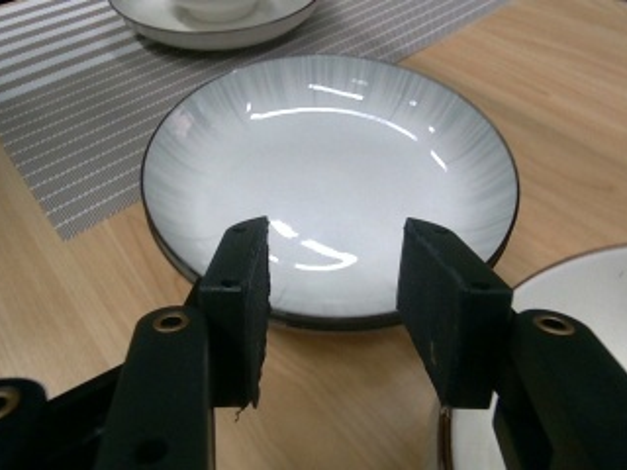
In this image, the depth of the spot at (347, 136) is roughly 0.26 metres.
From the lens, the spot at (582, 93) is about 0.31 metres away.
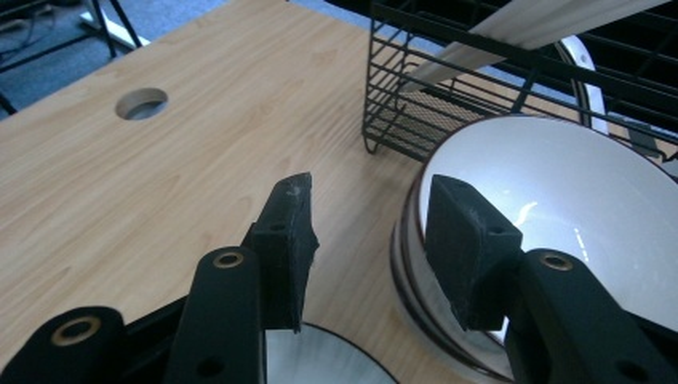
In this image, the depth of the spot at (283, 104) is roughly 0.34 metres.
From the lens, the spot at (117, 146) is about 0.31 metres away.
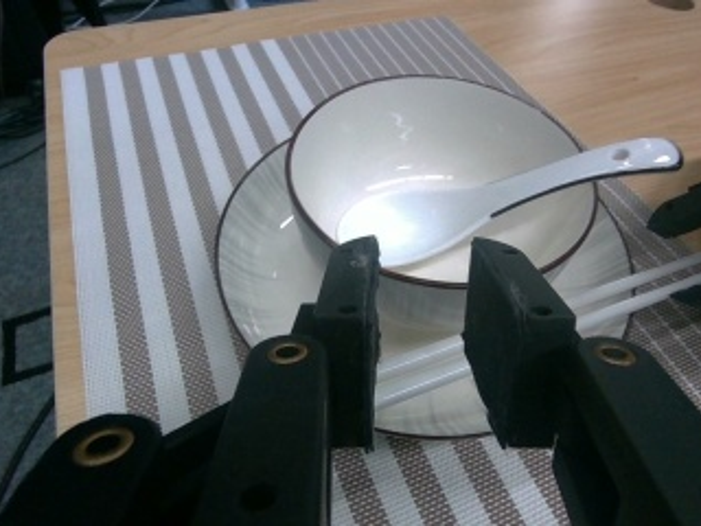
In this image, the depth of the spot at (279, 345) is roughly 0.07 metres.
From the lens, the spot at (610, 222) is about 0.21 metres away.
